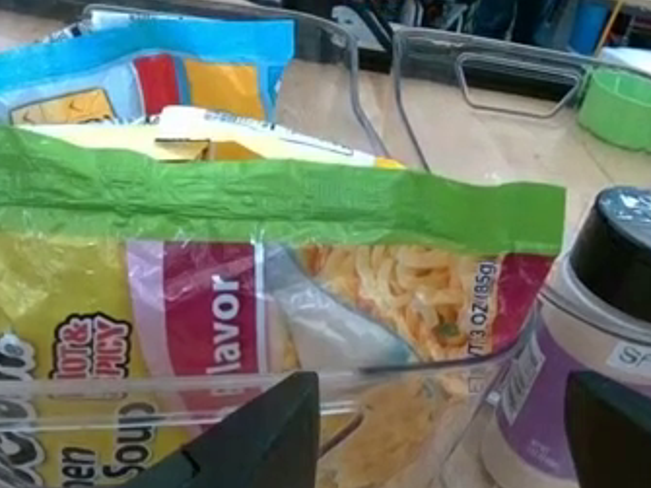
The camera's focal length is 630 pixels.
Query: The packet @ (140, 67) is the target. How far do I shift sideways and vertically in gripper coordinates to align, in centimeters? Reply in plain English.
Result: The gripper should go 10.2 cm left and 5.1 cm up.
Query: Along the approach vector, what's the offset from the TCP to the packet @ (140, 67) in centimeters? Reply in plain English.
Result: 15.5 cm from the fingertips.
